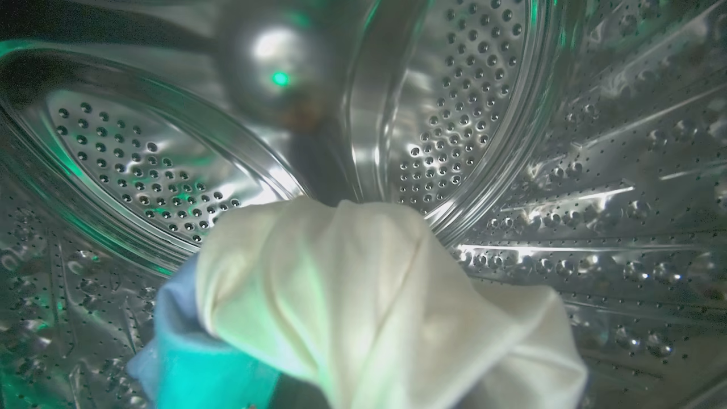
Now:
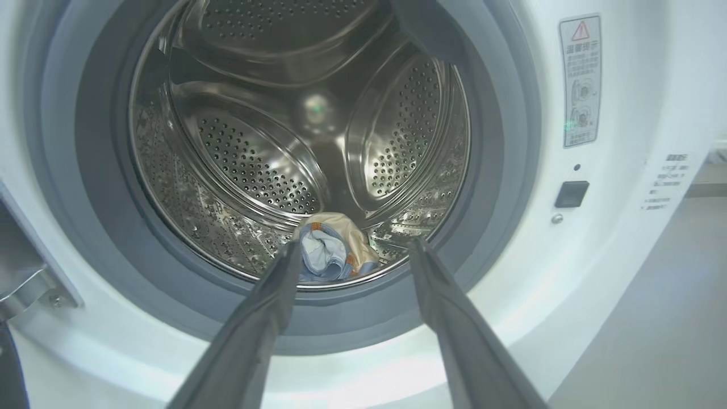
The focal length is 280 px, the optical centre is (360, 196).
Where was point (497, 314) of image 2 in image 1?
out of view
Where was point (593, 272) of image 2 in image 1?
out of view
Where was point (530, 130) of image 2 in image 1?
out of view
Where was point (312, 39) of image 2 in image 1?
out of view
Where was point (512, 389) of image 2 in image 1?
out of view
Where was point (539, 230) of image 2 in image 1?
out of view
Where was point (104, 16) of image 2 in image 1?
out of view
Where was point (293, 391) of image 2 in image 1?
out of view
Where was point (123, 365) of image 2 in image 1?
out of view
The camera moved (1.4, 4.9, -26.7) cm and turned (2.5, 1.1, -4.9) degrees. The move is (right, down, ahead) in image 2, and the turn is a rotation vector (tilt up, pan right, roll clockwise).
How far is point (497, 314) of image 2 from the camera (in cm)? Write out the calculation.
In image 1: out of view, so can't triangulate
Depth: about 27.5 cm
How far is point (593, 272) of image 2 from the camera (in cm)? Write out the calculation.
In image 1: out of view, so can't triangulate
Depth: about 23.8 cm
